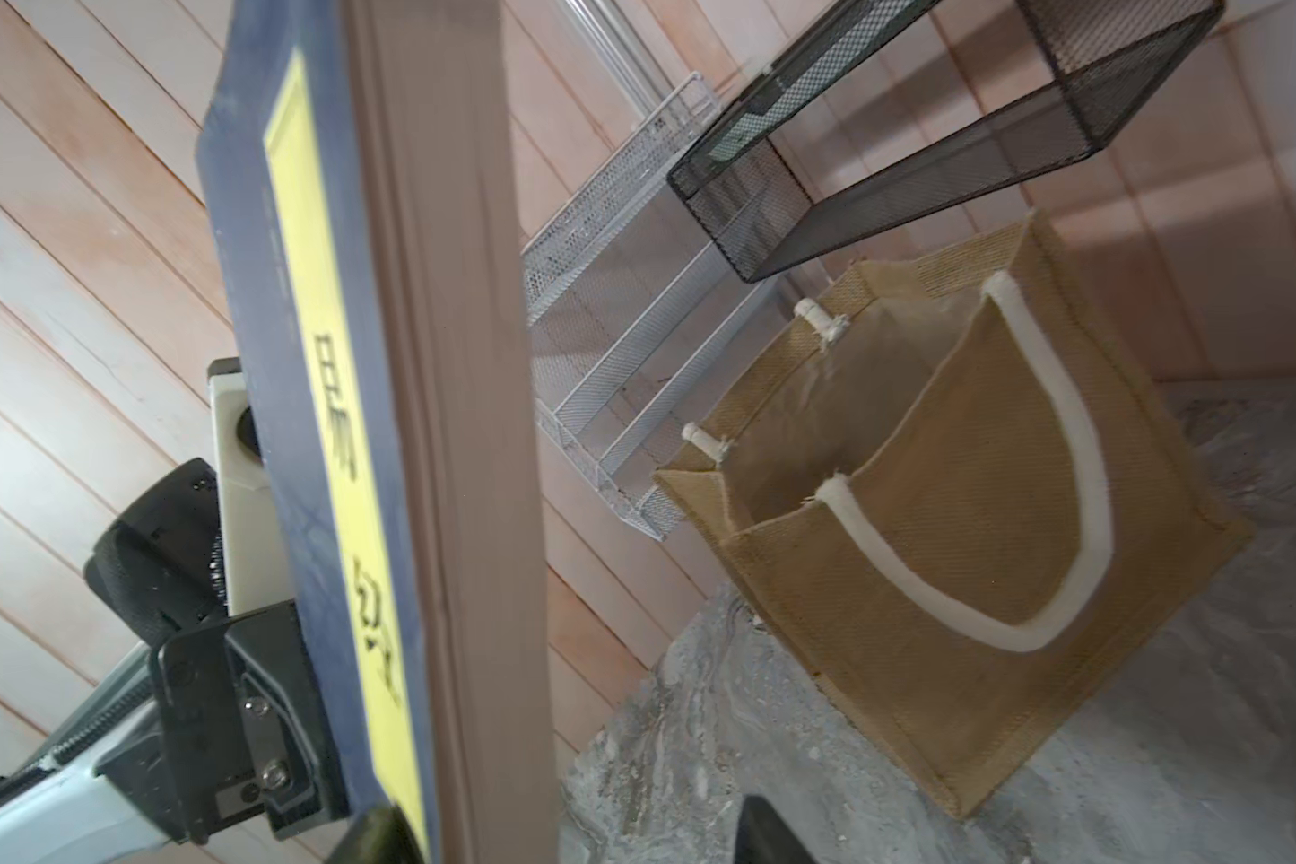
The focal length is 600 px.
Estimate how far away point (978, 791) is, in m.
0.382
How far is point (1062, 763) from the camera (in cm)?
36.4
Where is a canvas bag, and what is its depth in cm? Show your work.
Pixel: (943, 493)
Endpoints: (785, 643), (1127, 353)
Span in pixels = √((1127 - 785)² + (643 - 353)²) = 448 px
Physical span ≈ 25.5 cm
Depth = focal length · physical span / span in pixels = 600 · 25.5 / 448 = 34.2 cm
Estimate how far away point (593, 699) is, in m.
0.783
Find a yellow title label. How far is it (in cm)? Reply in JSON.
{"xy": [291, 142], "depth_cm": 7.2}
